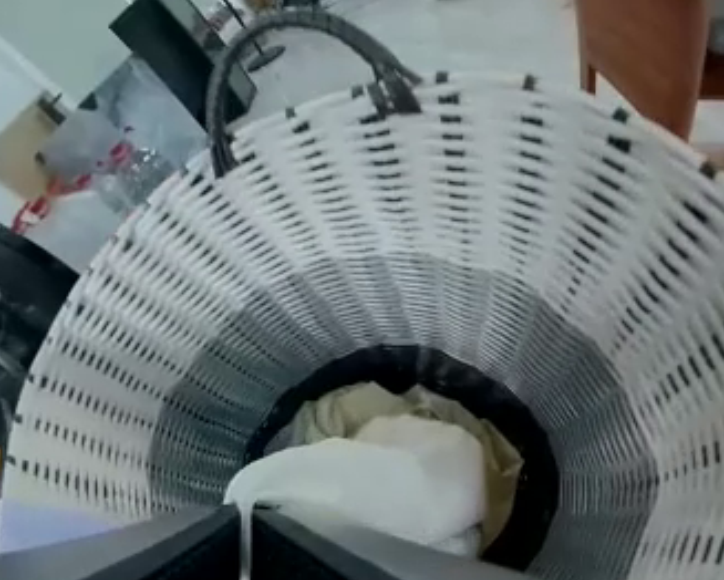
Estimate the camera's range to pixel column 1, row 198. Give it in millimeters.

It's roughly 906 millimeters from the lens.

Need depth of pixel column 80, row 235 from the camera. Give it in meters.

Estimated at 0.754 meters.

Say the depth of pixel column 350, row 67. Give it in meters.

I'd estimate 1.947 meters.

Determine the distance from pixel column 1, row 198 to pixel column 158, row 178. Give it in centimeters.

Looks like 80.6 centimeters.

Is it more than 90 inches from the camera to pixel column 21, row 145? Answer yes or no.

no

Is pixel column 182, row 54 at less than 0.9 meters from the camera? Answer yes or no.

no

